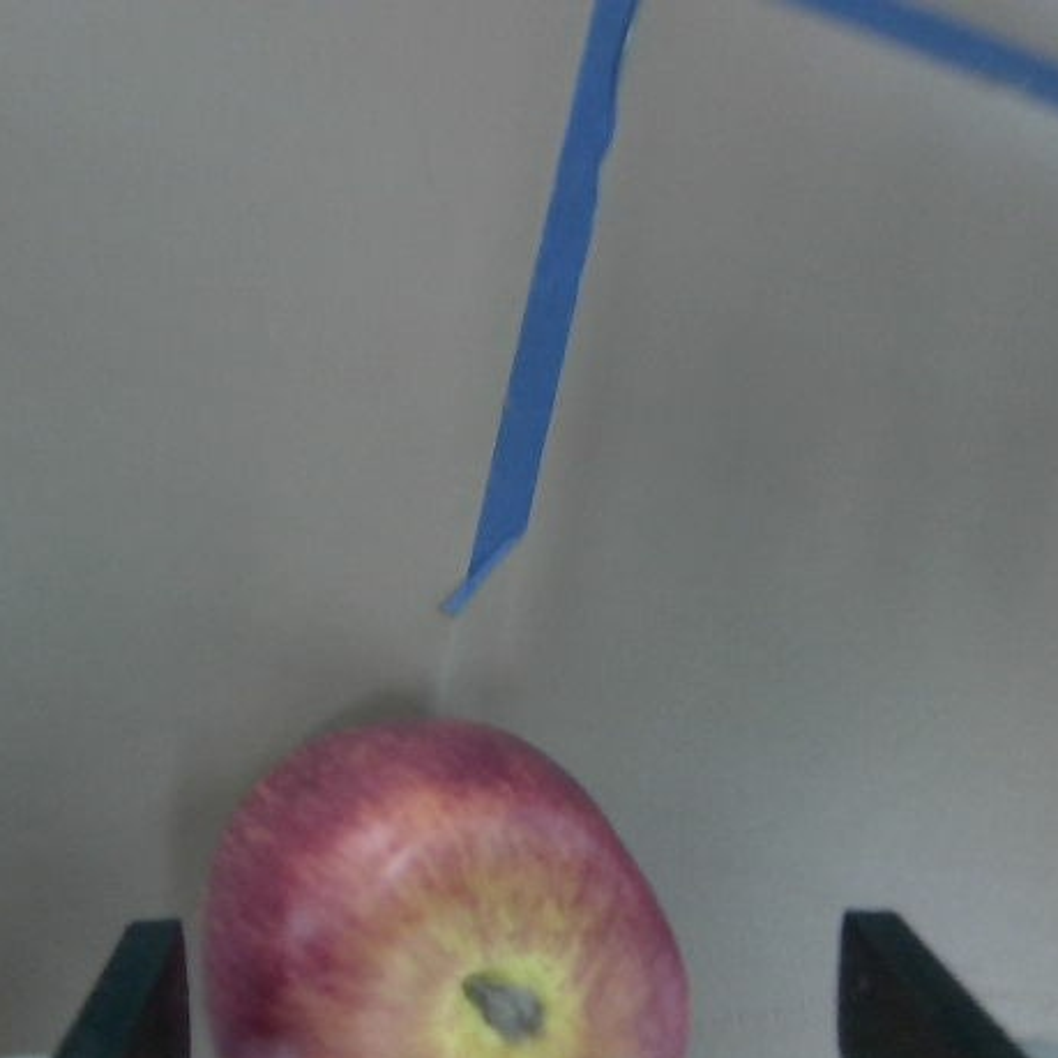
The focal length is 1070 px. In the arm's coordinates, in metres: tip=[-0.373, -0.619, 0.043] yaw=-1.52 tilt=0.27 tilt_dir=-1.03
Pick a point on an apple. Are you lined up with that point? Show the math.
Apple: pixel (441, 923)
Where the gripper would land: (506, 940)
Error right in the image ~ -0.014 m
Error up in the image ~ 0.009 m
Image right, in the arm's axes = (cos(yaw), sin(yaw)) = (cos(-1.52), sin(-1.52)) = (0.051, -0.999)
Image up, in the arm's axes = (-sin(yaw), cos(yaw)) = (0.999, 0.051)
Move = error right * image right + error up * image up = -0.014 * (0.051, -0.999) + 0.009 * (0.999, 0.051) = (0.008, 0.014) m
Goal = tip + move = (-0.373, -0.619) + (0.008, 0.014) = (-0.365, -0.605) m
Distance to move = sqrt(0.008**2 + 0.014**2) = 0.016 m
Lined up (within 0.02 m)? 0.016 < 0.02, so yes
